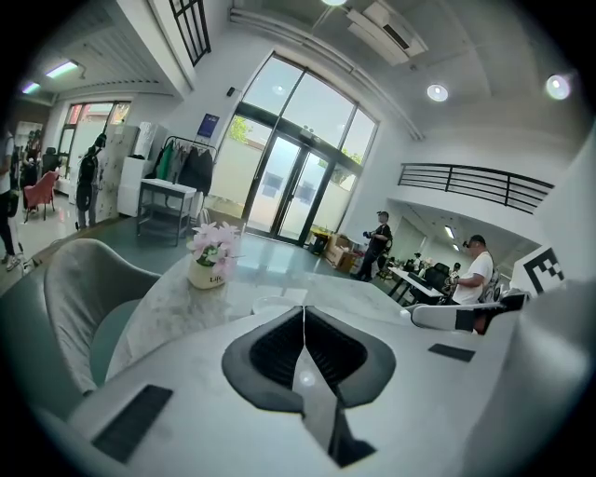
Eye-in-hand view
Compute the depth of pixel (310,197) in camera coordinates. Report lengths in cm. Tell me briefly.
Seen from the camera, pixel (310,197) lies at a depth of 342.6cm.
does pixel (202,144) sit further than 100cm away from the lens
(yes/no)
Yes
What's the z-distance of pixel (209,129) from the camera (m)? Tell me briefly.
From the lens, pixel (209,129) is about 1.921m away.
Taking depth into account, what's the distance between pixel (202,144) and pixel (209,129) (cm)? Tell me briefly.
The distance separating pixel (202,144) and pixel (209,129) is roughly 39.0cm.
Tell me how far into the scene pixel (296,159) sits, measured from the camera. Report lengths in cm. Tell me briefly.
Looking through the camera, pixel (296,159) is about 298.8cm away.
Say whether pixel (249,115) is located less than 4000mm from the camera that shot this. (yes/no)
Yes
